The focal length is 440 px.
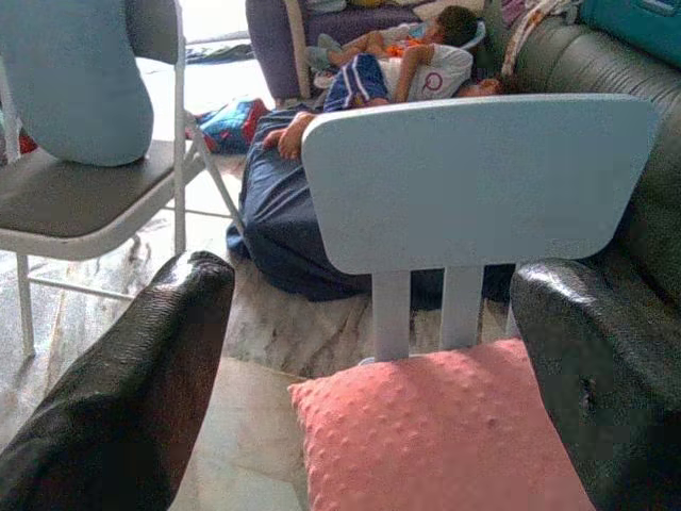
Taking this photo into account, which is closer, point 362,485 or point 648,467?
point 648,467

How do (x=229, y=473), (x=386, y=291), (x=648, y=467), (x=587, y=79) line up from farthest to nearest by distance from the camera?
(x=587, y=79) → (x=229, y=473) → (x=386, y=291) → (x=648, y=467)

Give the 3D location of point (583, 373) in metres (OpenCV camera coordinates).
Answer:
(0.041, 0.020, 0.073)

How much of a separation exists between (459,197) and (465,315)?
0.16 metres

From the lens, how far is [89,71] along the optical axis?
690mm

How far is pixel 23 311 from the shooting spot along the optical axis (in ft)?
2.84

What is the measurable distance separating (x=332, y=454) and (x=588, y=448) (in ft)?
1.27

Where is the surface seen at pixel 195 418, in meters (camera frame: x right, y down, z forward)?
(-0.027, 0.030, 0.078)

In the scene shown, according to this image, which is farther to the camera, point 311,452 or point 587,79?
point 587,79

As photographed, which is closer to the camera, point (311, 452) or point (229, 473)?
point (311, 452)

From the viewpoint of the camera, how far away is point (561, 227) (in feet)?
1.49

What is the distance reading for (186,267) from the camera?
0.287 feet

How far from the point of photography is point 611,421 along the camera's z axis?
0.07 m

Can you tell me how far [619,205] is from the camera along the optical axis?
0.45 m

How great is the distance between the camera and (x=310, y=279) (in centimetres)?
97.0

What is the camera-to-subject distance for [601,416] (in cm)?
6.9

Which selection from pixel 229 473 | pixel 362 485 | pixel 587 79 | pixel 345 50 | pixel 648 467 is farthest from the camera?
pixel 345 50

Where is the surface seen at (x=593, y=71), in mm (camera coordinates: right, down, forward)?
(570, -417, 973)

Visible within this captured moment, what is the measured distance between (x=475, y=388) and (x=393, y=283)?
14.1cm

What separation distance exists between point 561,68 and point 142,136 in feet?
3.25

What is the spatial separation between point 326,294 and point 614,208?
0.64 metres

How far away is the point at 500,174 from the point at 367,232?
14.3 centimetres

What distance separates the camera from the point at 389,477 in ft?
1.30
